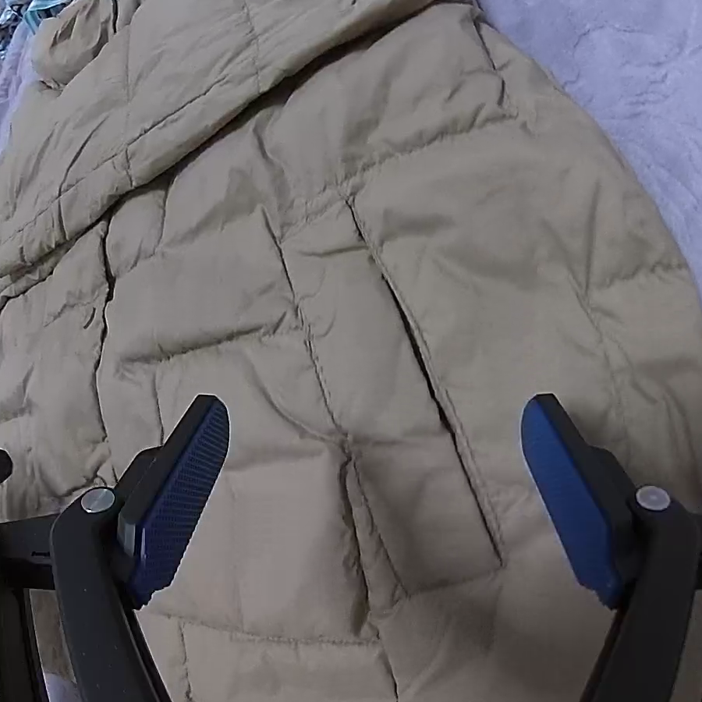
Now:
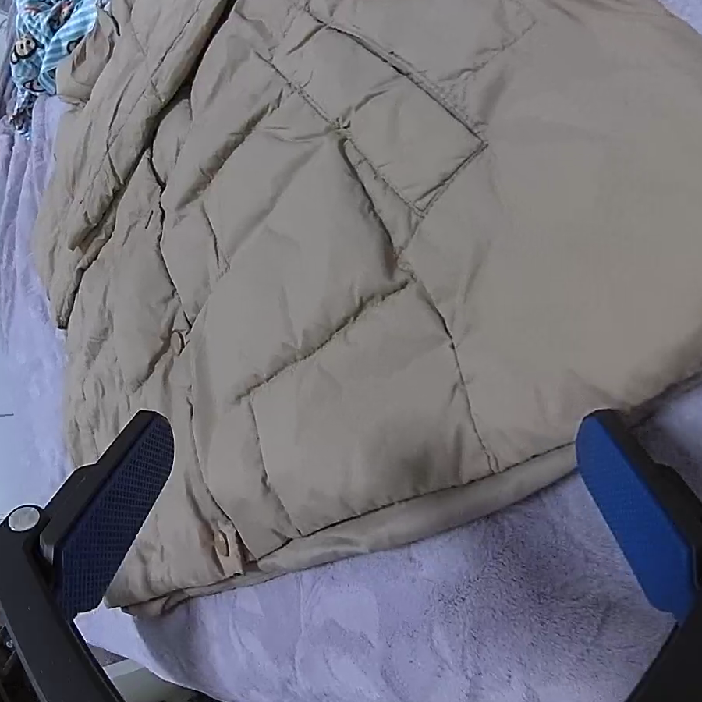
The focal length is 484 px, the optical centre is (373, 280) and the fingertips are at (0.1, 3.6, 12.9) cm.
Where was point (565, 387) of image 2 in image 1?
out of view
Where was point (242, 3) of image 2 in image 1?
[268, 121]
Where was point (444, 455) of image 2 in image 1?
out of view
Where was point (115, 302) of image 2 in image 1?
[38, 398]
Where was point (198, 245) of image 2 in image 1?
[141, 422]
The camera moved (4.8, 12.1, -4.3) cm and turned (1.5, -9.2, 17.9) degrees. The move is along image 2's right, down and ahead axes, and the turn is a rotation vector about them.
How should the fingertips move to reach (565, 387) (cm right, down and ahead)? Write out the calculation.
Same point in image 1: out of view, so can't triangulate
Depth: about 11.9 cm
Right of the camera: about 5.1 cm
Down from the camera: about 2.8 cm
Offset = (right, down, depth) - fingertips = (5.1, 2.8, 11.9) - (0.1, 3.6, 12.9) = (5.0, -0.8, -1.0) cm
Would the fingertips close on that exact spot? maybe
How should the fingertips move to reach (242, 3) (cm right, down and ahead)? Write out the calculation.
Same point in image 1: (268, 121)
Lens distortion: too large to triangulate
Depth: about 26.1 cm
Right of the camera: about -8.3 cm
Down from the camera: about -17.5 cm
Offset = (right, down, depth) - fingertips = (-8.3, -17.5, 26.1) - (0.1, 3.6, 12.9) = (-8.4, -21.1, 13.2) cm
Would the fingertips close on that exact spot? no
